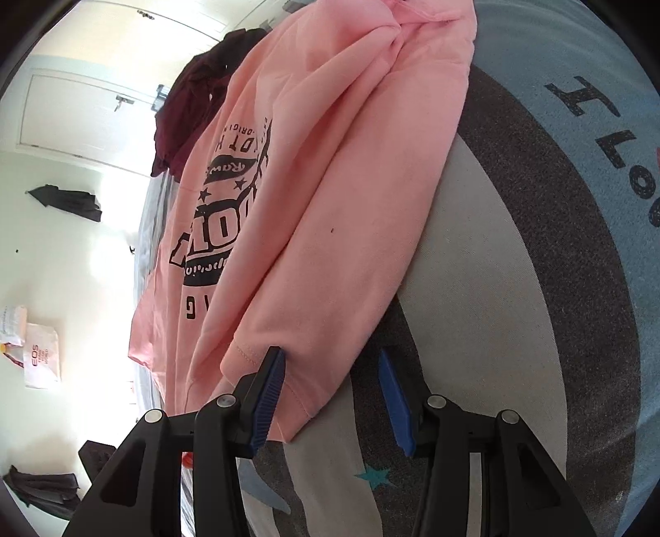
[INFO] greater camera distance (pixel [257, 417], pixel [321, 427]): pixel [321, 427]
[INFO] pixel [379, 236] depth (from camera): 10.9 cm
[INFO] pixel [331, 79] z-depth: 10.3 cm
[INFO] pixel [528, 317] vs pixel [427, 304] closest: pixel [528, 317]
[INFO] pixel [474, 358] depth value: 8.9 cm
